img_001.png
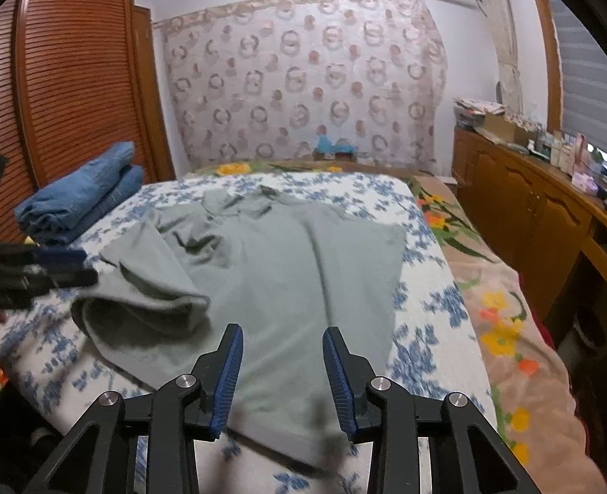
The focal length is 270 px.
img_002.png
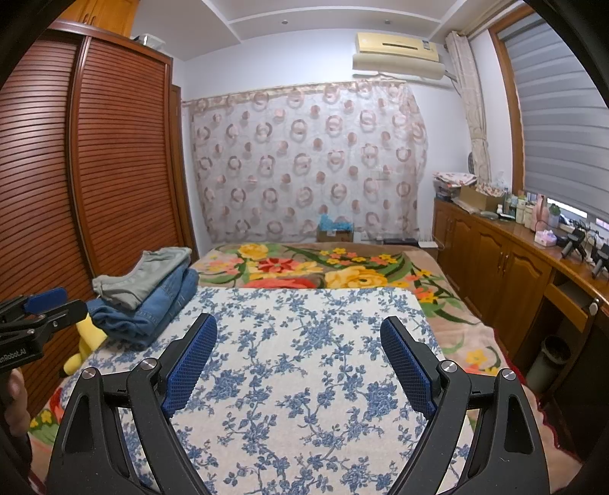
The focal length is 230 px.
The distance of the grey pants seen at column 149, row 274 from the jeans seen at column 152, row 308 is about 11 cm.
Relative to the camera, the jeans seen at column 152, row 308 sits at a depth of 38 cm.
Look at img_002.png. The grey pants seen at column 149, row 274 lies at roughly 45 cm from the camera.
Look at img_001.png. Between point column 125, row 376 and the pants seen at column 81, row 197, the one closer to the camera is point column 125, row 376.
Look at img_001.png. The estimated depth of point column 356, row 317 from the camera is 19 cm.
